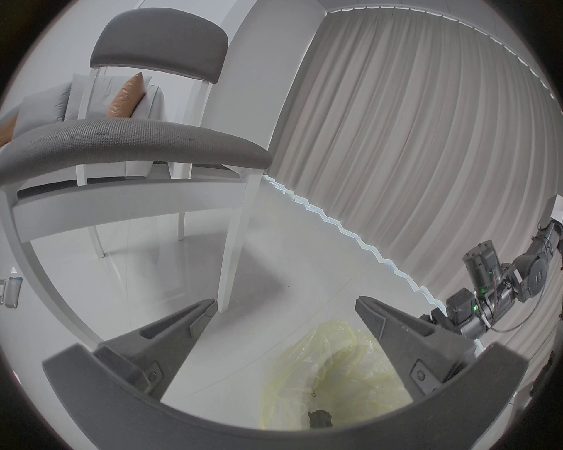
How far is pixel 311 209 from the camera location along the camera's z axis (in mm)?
1590

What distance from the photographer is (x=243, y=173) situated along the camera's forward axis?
230mm

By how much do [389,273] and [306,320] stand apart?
0.898 metres

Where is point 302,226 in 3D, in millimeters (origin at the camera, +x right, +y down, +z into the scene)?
(151, -1, 1137)

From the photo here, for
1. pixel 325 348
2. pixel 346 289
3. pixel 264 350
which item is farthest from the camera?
pixel 346 289

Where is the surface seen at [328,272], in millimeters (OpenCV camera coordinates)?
(244, 240, 759)

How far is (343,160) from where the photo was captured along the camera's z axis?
134.6cm

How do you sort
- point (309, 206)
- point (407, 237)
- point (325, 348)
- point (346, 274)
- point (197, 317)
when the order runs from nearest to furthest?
1. point (197, 317)
2. point (325, 348)
3. point (346, 274)
4. point (407, 237)
5. point (309, 206)

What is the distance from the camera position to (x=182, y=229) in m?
0.566

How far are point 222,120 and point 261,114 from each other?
50.8cm

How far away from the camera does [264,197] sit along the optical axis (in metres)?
1.390

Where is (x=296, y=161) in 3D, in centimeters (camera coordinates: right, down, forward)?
(16.7, -73.8, 162.9)

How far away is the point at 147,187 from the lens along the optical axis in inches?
4.79

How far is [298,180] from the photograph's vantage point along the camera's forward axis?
1687mm

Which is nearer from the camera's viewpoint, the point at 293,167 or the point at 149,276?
the point at 149,276

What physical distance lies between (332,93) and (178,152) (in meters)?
1.884

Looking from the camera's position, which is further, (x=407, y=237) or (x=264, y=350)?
(x=407, y=237)

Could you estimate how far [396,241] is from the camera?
1.039m

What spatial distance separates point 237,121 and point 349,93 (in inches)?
49.18

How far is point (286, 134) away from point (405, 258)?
1847 millimetres

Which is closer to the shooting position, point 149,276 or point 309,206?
point 149,276

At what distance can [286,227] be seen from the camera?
3.392 feet

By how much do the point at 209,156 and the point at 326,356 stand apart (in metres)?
0.304
